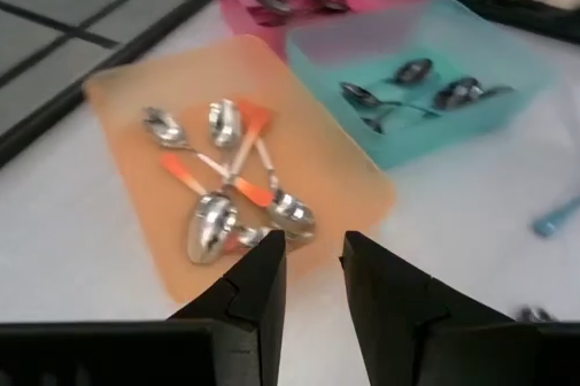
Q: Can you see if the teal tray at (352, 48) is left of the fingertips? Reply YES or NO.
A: NO
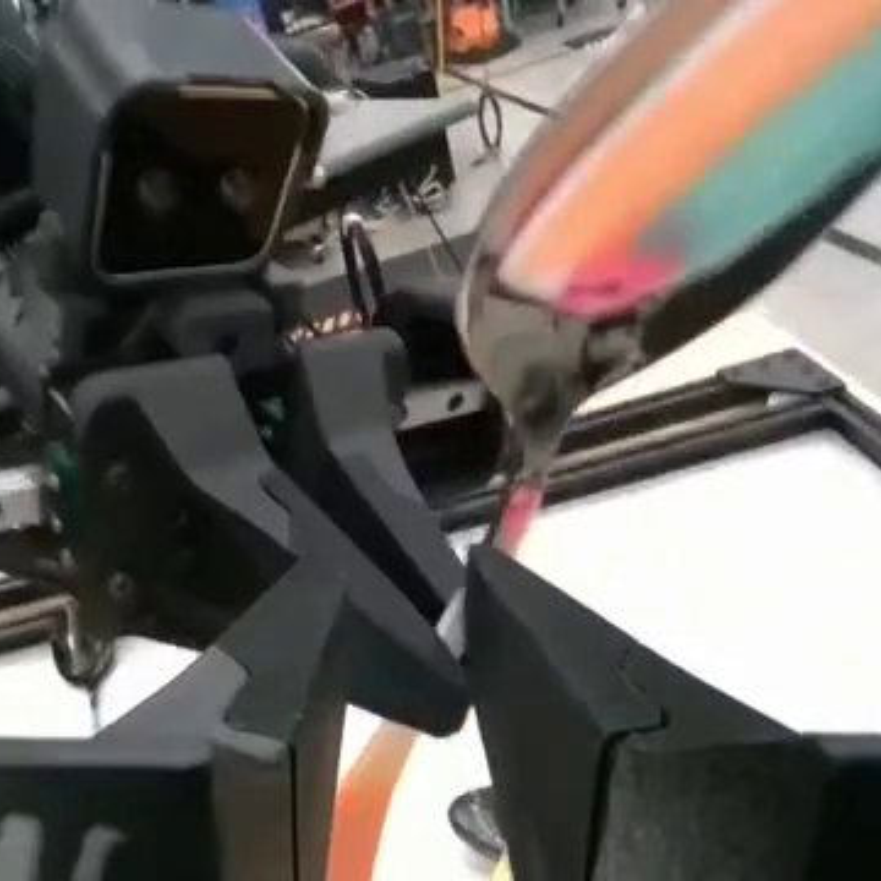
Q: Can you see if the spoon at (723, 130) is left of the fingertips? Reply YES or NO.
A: NO
